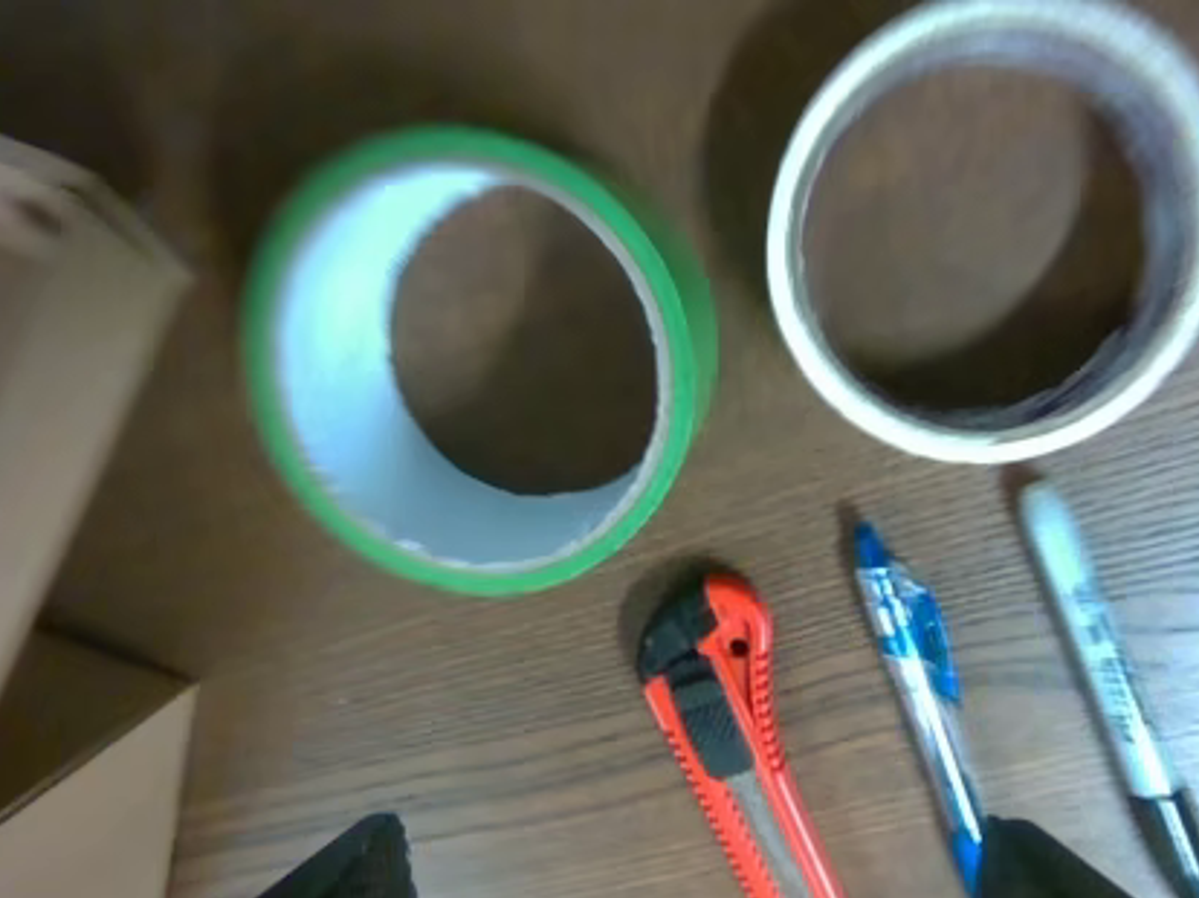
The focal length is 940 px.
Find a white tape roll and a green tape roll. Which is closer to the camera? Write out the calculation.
White tape roll: pixel (1078, 42), depth: about 18.1 cm
Green tape roll: pixel (467, 537), depth: about 20.5 cm
Depths: 18.1 < 20.5
Closer to the camera: white tape roll
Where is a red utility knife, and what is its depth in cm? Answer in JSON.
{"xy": [705, 647], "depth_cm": 23.7}
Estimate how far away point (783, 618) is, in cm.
24.3
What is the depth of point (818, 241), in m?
0.21
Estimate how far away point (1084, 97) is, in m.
0.20
